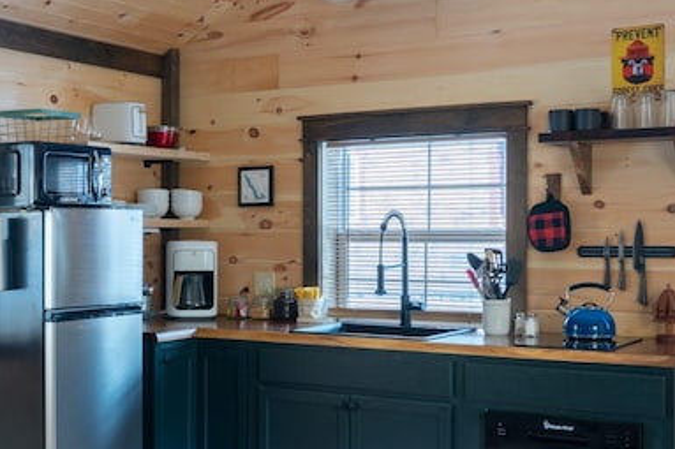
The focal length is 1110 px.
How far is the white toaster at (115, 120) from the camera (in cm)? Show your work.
Endpoints: (90, 123), (147, 123)
True size ≈ 25.4 cm
Apparent size = 147 - 90 = 57 px
Distance = focal length · true size / apparent size = 1110 · 25.4 / 57 = 494.6 cm
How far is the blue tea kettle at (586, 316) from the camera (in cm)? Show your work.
Endpoints: (586, 281), (586, 343)
True size ≈ 22.4 cm
Apparent size = 343 - 281 = 62 px
Distance = focal length · true size / apparent size = 1110 · 22.4 / 62 = 401.0 cm
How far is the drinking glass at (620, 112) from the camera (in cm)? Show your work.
Endpoints: (621, 91), (621, 129)
True size ≈ 14.1 cm
Apparent size = 129 - 91 = 38 px
Distance = focal length · true size / apparent size = 1110 · 14.1 / 38 = 411.9 cm
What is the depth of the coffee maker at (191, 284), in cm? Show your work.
Endpoints: (191, 240), (191, 318)
True size ≈ 36.5 cm
Apparent size = 318 - 240 = 78 px
Distance = focal length · true size / apparent size = 1110 · 36.5 / 78 = 519.4 cm
